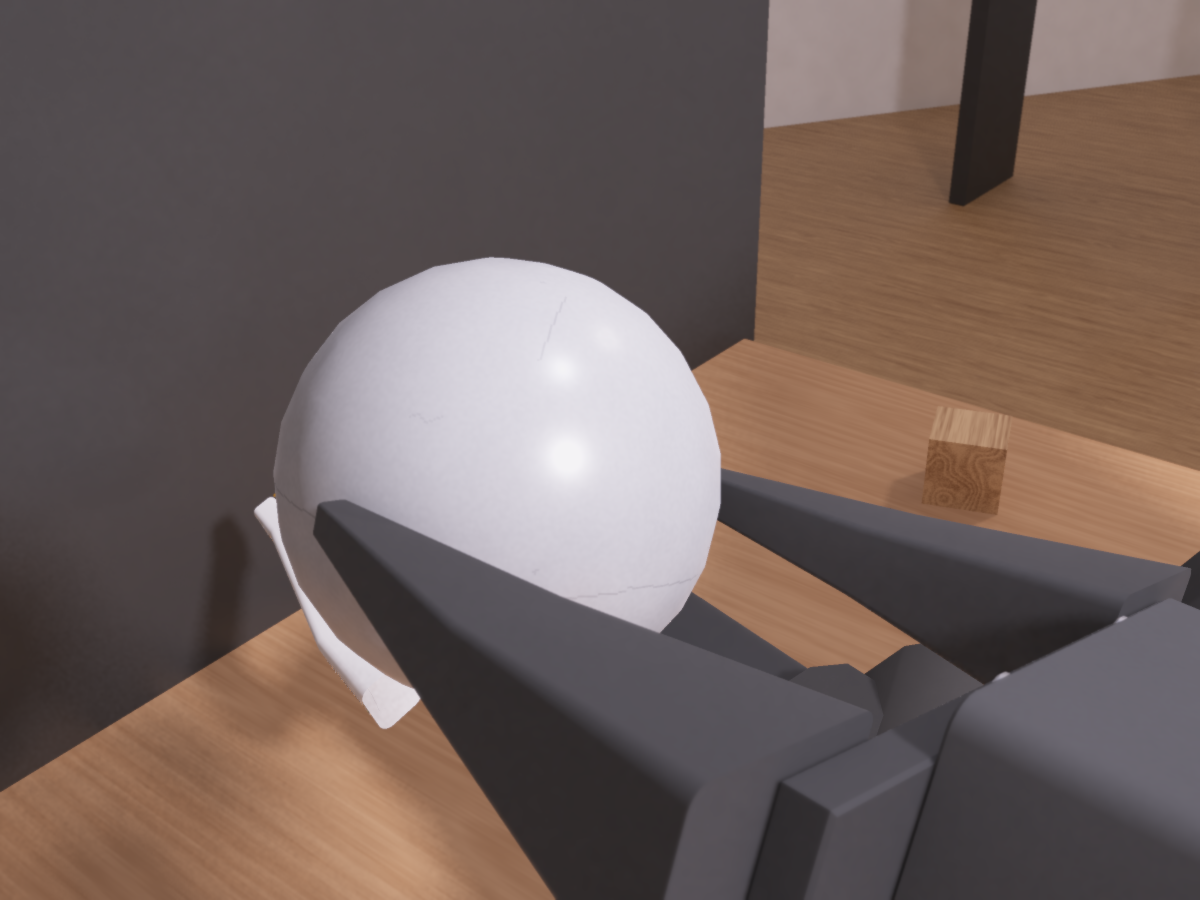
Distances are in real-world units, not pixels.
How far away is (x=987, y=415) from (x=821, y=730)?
23.63 inches

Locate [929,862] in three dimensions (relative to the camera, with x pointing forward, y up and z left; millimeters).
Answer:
(127, -39, -31)

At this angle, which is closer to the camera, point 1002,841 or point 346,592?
point 1002,841

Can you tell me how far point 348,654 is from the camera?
44.7 cm

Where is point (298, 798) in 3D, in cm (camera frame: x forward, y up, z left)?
(50.8, -13.2, 11.4)

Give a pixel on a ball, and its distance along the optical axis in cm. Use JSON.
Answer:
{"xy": [506, 441], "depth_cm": 17.1}

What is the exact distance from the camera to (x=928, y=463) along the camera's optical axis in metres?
0.676

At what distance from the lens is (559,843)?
0.394ft

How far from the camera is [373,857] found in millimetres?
482

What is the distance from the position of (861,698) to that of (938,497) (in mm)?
345

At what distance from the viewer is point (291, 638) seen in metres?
0.596

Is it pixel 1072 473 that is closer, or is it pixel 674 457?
pixel 674 457

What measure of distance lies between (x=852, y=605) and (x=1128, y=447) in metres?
1.714

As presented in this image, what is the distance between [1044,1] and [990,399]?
2.130 metres

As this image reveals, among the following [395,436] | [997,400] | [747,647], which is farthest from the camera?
[997,400]

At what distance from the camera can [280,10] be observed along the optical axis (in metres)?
0.510

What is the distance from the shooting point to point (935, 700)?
1.134 feet

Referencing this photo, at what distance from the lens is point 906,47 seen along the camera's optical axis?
384.4 cm
